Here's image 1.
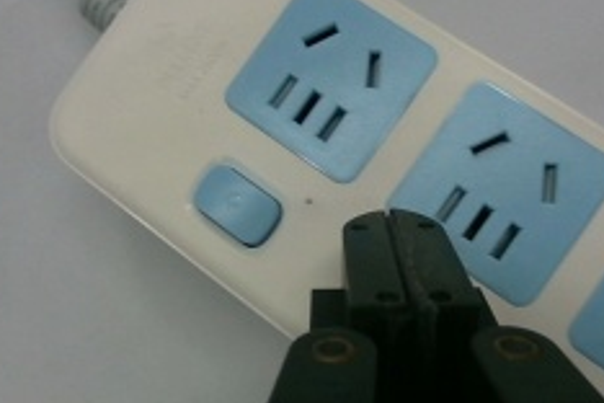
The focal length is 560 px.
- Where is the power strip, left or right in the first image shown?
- right
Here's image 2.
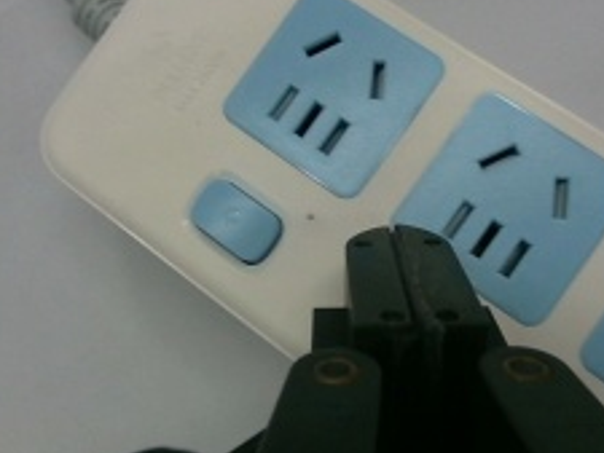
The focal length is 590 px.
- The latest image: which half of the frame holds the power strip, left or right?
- right
